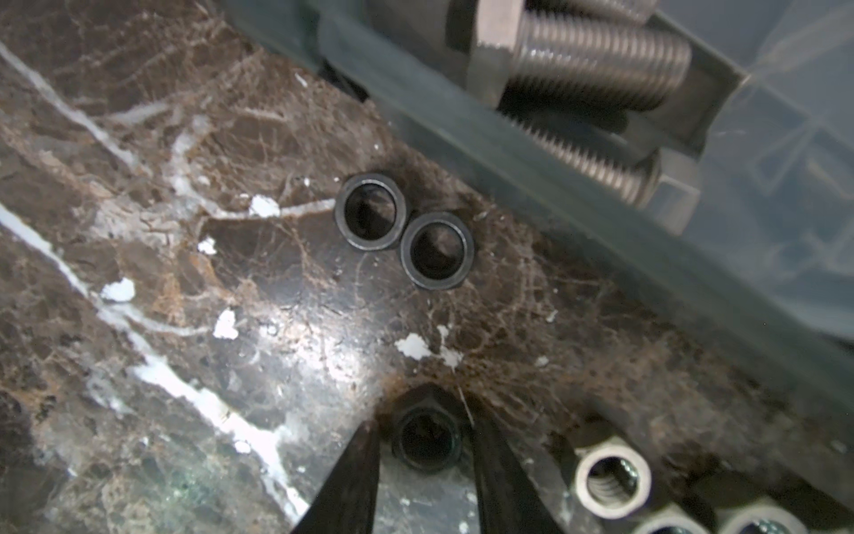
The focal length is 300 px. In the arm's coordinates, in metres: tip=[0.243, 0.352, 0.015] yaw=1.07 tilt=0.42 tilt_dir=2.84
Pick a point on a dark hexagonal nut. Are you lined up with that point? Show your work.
Dark hexagonal nut: at (425, 439)
Where the gripper would land: (424, 432)
Error right in the picture ~ 0.001 m
Error up in the picture ~ -0.003 m
Picture right, in the arm's axes = (cos(yaw), sin(yaw)) = (cos(1.07), sin(1.07)) = (0.480, 0.877)
Picture up, in the arm's axes = (-sin(yaw), cos(yaw)) = (-0.877, 0.480)
Move = error right * picture right + error up * picture up = 0.001 * (0.480, 0.877) + (-0.003) * (-0.877, 0.480) = (0.003, -0.001) m
Goal = tip + move = (0.243, 0.352) + (0.003, -0.001) = (0.246, 0.351) m
Length of the move = sqrt(0.003**2 + (-0.001)**2) = 0.003 m
Lined up (within 0.02 m)? 0.003 < 0.02, so yes
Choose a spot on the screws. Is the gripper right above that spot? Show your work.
Screws: at (592, 61)
Where the gripper would land: (424, 432)
Error right in the picture ~ 0.041 m
Error up in the picture ~ 0.096 m
Picture right, in the arm's axes = (cos(yaw), sin(yaw)) = (cos(1.07), sin(1.07)) = (0.480, 0.877)
Picture up, in the arm's axes = (-sin(yaw), cos(yaw)) = (-0.877, 0.480)
Move = error right * picture right + error up * picture up = 0.041 * (0.480, 0.877) + 0.096 * (-0.877, 0.480) = (-0.065, 0.082) m
Goal = tip + move = (0.243, 0.352) + (-0.065, 0.082) = (0.178, 0.434) m
Length of the move = sqrt((-0.065)**2 + 0.082**2) = 0.105 m
Lined up (within 0.02 m)? 0.105 >= 0.02, so no
